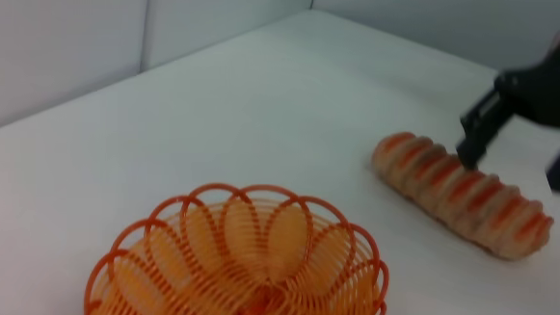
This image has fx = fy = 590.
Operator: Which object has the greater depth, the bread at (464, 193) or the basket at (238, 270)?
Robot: bread
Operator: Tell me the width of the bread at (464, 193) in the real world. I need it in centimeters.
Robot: 4.7
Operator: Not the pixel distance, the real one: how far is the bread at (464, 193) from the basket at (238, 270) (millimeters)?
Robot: 182
